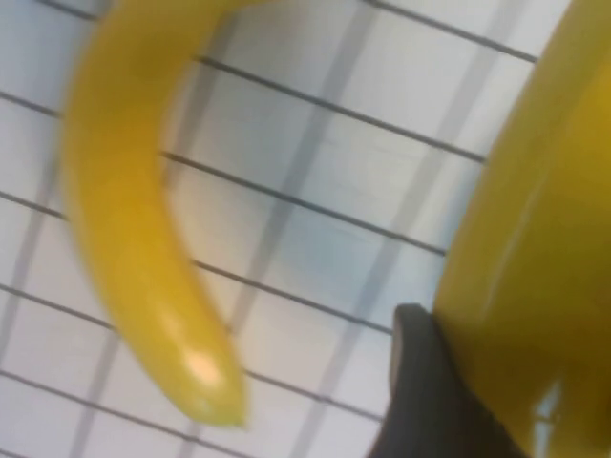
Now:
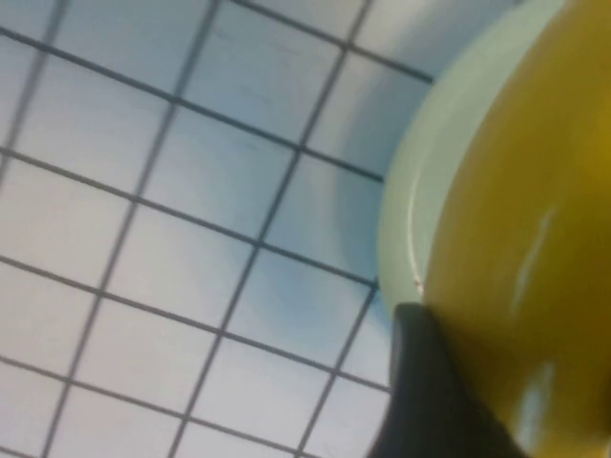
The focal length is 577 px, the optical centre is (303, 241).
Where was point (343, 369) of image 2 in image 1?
hidden
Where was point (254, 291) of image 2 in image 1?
[359, 358]
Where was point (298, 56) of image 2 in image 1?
[398, 154]
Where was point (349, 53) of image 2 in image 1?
[445, 150]
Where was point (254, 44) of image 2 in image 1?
[360, 145]
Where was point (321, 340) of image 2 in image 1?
hidden
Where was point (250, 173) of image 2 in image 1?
[356, 253]
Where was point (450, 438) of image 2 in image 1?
on the gripper
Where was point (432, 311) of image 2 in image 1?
on the gripper
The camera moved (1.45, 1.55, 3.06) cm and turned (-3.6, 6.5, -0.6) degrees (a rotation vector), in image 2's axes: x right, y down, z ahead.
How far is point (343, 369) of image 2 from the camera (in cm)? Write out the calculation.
In image 1: hidden, so can't triangulate
Estimated depth ~ 23.8 cm
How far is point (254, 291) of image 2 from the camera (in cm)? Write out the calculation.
In image 1: (359, 358)
Lens distortion: small
With the camera's turn undone = (359, 358) rotated by (3.6, -6.5, 0.6) degrees = (292, 320)
Shift in x = 292 - 254 = 38 px
Pixels from centre = 292 - 303 = -11 px
Depth = (focal length * move right - pixels from centre * move ahead) / shift = (577 * 1.45 - (-11) * 3.06) / 38 = (836.65 - (-33.66)) / 38 = 870.31 / 38 = 22.9 cm
